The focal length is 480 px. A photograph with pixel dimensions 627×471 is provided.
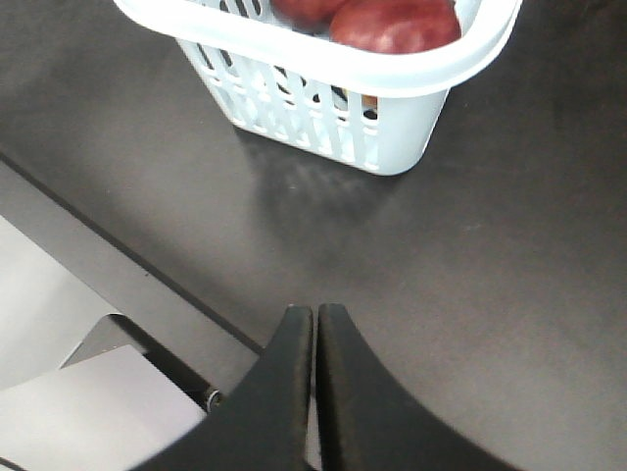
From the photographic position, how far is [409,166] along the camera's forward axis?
311mm

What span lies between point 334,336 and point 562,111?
1.069ft

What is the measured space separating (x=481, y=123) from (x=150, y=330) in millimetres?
264

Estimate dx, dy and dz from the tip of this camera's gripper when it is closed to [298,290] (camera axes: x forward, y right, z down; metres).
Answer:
(0.200, -0.009, 0.017)

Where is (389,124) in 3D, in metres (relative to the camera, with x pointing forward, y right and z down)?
(0.245, 0.039, -0.049)

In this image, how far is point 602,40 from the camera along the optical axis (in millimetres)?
370

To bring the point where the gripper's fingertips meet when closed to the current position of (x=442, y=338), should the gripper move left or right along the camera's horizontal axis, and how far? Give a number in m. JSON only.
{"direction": "right", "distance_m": 0.081}

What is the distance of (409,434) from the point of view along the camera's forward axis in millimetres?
66

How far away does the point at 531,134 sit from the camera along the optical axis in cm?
34.7

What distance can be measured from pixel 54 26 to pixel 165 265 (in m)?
0.252

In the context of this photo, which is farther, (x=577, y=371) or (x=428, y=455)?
(x=577, y=371)

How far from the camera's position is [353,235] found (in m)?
0.331

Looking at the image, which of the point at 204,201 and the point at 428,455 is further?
the point at 204,201

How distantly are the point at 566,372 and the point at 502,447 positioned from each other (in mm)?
60

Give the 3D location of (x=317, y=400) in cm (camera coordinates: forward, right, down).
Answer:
(10.9, 0.1, 4.1)

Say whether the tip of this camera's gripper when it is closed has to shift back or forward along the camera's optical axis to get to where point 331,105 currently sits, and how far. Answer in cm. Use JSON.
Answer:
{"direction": "forward", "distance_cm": 13.1}

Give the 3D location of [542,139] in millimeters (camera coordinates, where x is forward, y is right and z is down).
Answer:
(345, 164, -58)

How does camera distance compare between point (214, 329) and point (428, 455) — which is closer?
point (428, 455)

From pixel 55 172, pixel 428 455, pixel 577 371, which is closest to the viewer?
pixel 428 455

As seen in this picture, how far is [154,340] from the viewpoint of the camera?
0.885 feet

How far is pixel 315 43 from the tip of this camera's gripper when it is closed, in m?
0.127

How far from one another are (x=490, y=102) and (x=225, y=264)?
22.6 cm

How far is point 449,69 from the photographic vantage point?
0.188m

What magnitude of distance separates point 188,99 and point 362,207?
0.166m

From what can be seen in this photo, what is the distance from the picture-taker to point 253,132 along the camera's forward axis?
36.6 cm

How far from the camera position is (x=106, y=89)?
0.392 m

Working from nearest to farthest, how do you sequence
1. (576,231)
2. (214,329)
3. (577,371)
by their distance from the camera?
(214,329) < (577,371) < (576,231)
